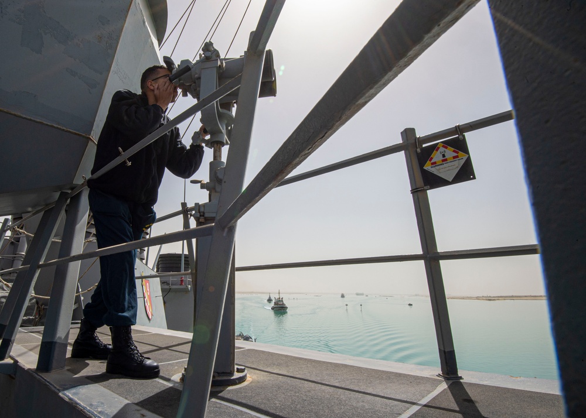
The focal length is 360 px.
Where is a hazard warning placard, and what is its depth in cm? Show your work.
Pixel: (446, 163)
Opposite edges: (421, 170), (469, 156)
Apparent size = √((469 − 421)² + (170 − 156)²) = 50 px
Real size ≈ 26.4 cm
Distance = focal length × real size ÷ apparent size = 360 × 26.4 ÷ 50 = 190.1 cm
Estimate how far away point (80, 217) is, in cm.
221.9
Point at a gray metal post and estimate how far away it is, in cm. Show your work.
Pixel: (431, 263)
Opposite edges: (408, 127), (452, 379)
Apparent size = √((452 − 408)² + (379 − 127)²) = 256 px
Real size ≈ 126.0 cm
Distance = focal length × real size ÷ apparent size = 360 × 126.0 ÷ 256 = 177.2 cm
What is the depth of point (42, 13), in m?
2.056
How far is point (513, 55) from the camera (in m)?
0.559
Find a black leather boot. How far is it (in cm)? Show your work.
Pixel: (129, 356)
Opposite edges: (110, 326), (146, 378)
Apparent size = √((146 − 110)² + (378 − 326)²) = 63 px
Real size ≈ 31.3 cm
Distance = focal length × real size ÷ apparent size = 360 × 31.3 ÷ 63 = 178.9 cm
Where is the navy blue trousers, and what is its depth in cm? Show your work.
Pixel: (118, 264)
Opposite edges: (111, 325), (119, 199)
Apparent size = √((119 − 111)² + (325 − 199)²) = 126 px
Real size ≈ 69.4 cm
Distance = focal length × real size ÷ apparent size = 360 × 69.4 ÷ 126 = 198.3 cm
